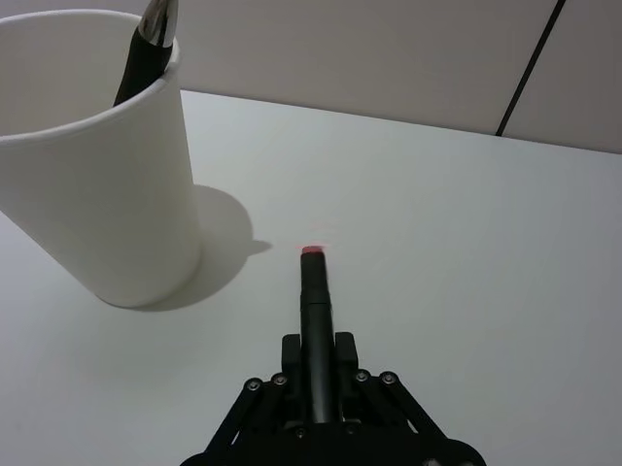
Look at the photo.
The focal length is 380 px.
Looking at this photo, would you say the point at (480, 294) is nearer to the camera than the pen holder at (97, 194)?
no

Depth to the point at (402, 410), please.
It's roughly 0.13 m from the lens.

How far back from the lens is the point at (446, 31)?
It's roughly 0.25 m from the lens.

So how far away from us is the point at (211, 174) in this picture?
Looks like 0.26 m.

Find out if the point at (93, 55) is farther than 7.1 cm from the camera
yes

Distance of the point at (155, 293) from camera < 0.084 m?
no

